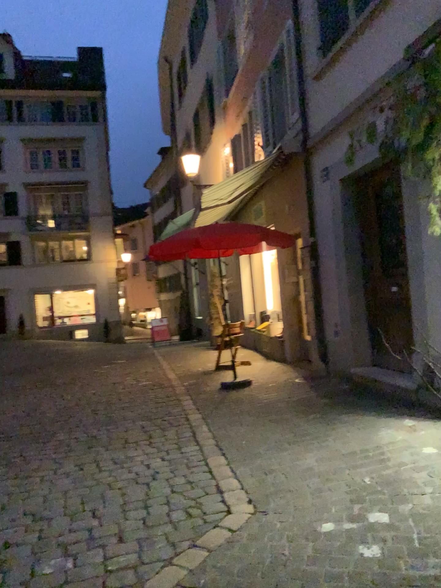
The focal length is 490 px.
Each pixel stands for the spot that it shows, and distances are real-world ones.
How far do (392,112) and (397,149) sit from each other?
1.01 ft

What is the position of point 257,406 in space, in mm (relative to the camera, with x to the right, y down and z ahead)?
(386, 1217, 4996)

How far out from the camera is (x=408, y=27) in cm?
410

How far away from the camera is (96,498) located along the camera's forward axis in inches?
127

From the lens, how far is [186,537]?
2.62 meters

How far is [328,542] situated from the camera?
2400mm

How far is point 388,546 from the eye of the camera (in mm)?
2297

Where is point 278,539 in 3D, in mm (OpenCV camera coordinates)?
(297, 1282, 2482)

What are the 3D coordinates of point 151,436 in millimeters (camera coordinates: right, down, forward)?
(-618, 1354, 4441)

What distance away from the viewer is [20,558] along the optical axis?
2.55 metres

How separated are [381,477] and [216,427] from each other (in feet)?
5.88

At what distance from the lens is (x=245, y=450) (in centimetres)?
382

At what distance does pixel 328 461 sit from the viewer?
3379mm

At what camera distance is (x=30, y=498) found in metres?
3.29

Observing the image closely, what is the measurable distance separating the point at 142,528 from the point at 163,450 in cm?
129
